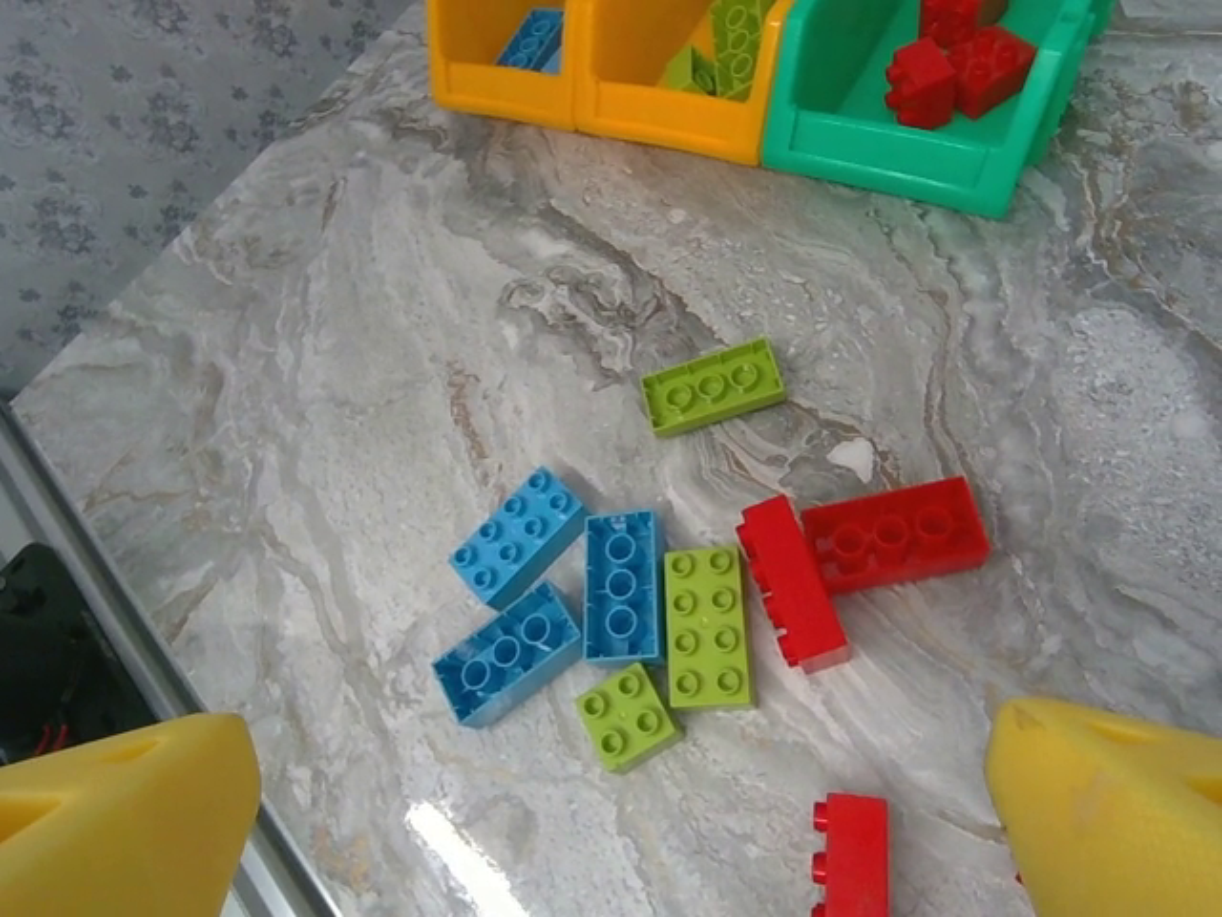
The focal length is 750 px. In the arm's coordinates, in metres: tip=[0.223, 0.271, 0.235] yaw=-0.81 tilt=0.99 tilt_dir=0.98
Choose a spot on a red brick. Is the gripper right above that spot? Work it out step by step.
Red brick: at (852, 860)
Going straight down, the gripper lands at: (803, 826)
Offset right in the image ≈ 0.017 m
Offset up in the image ≈ -0.012 m
Image right, in the arm's axes = (cos(yaw), sin(yaw)) = (cos(-0.81), sin(-0.81)) = (0.689, -0.724)
Image up, in the arm's axes = (-sin(yaw), cos(yaw)) = (0.724, 0.689)
Move = offset right × image right + offset up × image up = 0.017 × (0.689, -0.724) + (-0.012) × (0.724, 0.689) = (0.003, -0.021) m
New position = tip + move = (0.223, 0.271) + (0.003, -0.021) = (0.226, 0.250) m
Distance to move = √(0.003² + (-0.021)²) = 0.021 m
Lined up (within 0.02 m)? 0.021 ≥ 0.02, so no
